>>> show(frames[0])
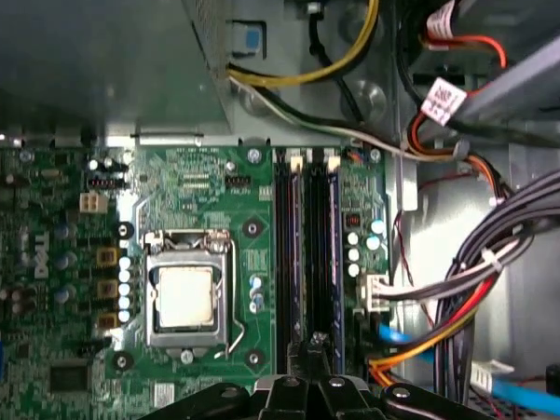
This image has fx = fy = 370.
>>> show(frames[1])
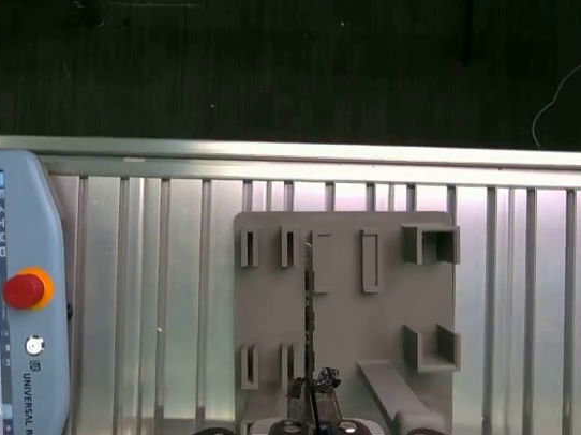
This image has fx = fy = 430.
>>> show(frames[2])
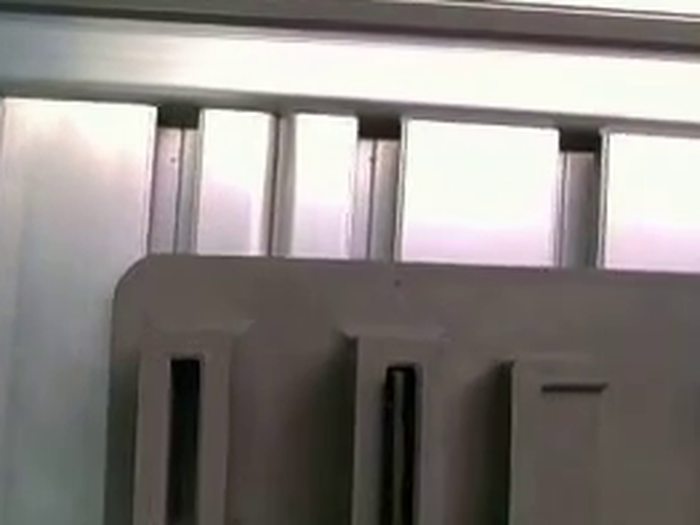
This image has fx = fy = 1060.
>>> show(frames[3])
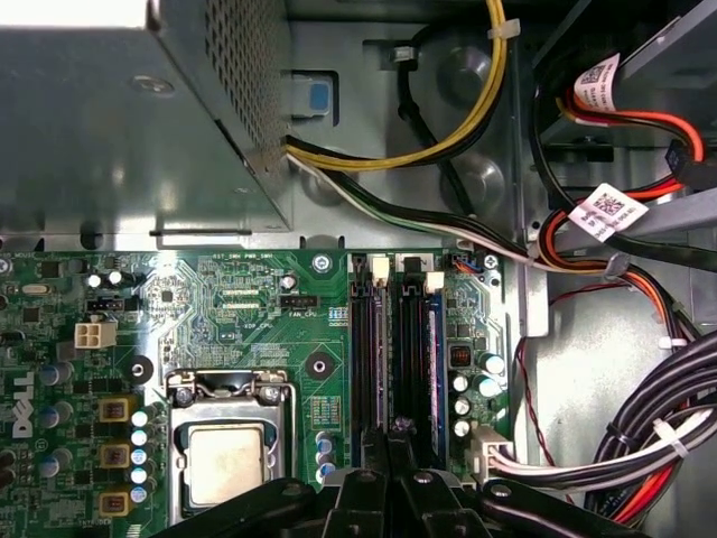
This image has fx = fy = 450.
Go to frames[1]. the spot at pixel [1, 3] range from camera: 119.7 cm
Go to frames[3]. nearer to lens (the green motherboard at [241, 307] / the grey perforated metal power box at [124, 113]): the grey perforated metal power box
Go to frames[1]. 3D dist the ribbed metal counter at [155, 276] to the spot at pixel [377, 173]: 23.6 cm
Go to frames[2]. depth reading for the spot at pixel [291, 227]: 20.4 cm
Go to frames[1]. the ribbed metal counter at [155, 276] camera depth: 40.3 cm
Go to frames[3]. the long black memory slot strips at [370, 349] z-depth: 18.4 cm
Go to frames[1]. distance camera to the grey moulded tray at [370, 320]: 40.3 cm
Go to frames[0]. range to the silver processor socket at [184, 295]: 20.8 cm
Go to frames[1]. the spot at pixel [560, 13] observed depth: 126.5 cm
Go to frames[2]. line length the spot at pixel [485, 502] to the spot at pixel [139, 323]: 7.3 cm
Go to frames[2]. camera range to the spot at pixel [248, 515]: 19.5 cm
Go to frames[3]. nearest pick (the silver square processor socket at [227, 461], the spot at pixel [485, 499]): the spot at pixel [485, 499]
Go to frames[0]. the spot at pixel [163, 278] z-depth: 20.7 cm
